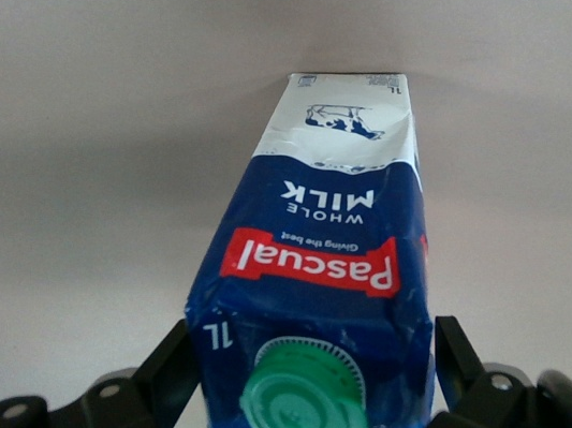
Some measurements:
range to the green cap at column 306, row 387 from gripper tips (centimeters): 6.0
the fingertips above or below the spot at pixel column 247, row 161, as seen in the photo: below
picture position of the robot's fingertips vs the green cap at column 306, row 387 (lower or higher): higher
